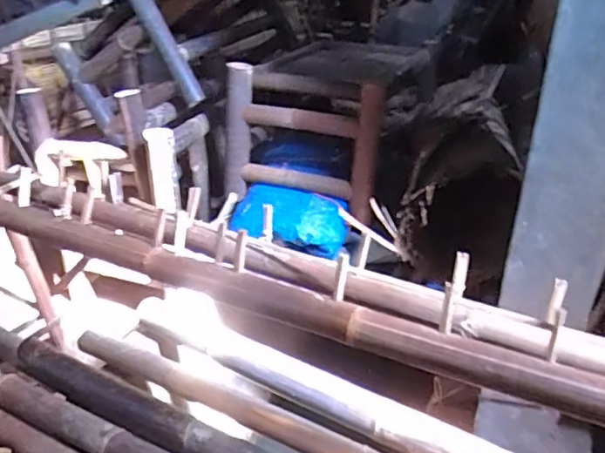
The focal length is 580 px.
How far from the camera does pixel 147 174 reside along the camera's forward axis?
203.8 cm

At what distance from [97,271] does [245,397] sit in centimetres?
108.3

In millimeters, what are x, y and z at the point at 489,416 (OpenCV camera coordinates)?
(545, 555, 1698)

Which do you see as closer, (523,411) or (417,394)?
(523,411)

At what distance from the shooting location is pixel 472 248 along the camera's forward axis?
1.671 metres

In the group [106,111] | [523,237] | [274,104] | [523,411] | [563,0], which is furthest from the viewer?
[106,111]

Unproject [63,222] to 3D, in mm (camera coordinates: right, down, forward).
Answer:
(-468, -8, 1139)

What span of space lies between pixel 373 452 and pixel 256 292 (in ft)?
1.846

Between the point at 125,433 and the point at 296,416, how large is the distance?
0.398 metres

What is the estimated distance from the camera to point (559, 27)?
113.0 centimetres

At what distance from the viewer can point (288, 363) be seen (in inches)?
60.05

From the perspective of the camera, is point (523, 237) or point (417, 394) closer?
point (523, 237)

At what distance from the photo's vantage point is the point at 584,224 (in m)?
1.310

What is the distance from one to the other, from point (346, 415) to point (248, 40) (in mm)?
1825

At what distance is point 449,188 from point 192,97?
1.011 m

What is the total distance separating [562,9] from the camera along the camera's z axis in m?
1.111

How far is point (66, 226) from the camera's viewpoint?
1142mm

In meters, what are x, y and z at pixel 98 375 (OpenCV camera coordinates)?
(-0.504, 0.369, 1.437)

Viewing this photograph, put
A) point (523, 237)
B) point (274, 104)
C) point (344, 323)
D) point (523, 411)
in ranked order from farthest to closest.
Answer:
point (274, 104) > point (523, 411) > point (523, 237) > point (344, 323)

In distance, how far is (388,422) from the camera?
52.94 inches

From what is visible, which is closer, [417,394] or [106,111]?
[417,394]

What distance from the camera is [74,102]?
260.1 centimetres

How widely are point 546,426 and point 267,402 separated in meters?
0.801
